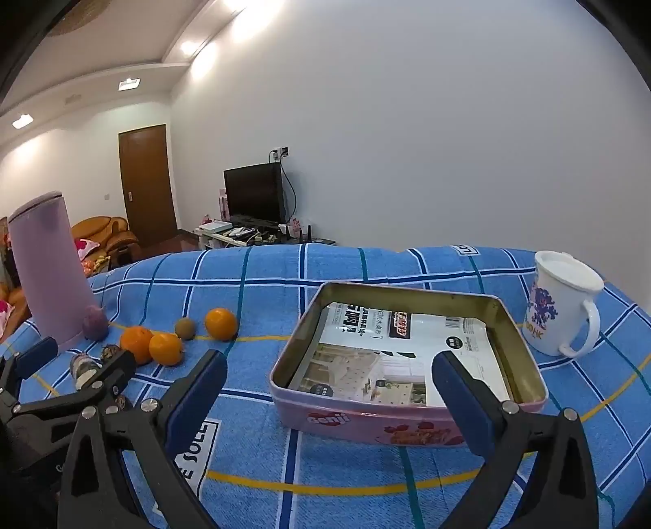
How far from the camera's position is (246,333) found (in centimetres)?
27.0

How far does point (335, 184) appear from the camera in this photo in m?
1.46

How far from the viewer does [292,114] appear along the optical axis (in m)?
1.46

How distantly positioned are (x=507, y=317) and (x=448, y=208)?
1.04m

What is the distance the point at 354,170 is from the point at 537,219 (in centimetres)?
101.5

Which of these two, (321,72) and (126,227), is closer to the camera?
(321,72)

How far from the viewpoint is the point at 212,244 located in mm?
2157

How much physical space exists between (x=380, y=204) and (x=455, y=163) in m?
0.48

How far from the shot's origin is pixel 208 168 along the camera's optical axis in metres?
2.46

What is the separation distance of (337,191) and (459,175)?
747mm

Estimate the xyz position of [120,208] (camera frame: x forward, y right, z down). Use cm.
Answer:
(287.7, -338.1, -116.4)

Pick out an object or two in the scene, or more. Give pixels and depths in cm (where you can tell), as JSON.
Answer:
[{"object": "white mug", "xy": [563, 303]}, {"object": "pink tin box", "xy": [366, 423], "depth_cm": 13.8}, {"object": "oranges", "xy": [221, 323], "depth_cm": 25.2}]

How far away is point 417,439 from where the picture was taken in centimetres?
13.7

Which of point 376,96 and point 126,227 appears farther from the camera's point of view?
point 126,227

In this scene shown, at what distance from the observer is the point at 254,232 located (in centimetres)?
178.8

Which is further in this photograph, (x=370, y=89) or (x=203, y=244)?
(x=203, y=244)

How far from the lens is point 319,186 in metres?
1.54

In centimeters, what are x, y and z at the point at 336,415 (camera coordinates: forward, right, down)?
(14.1, 0.5, 8.5)
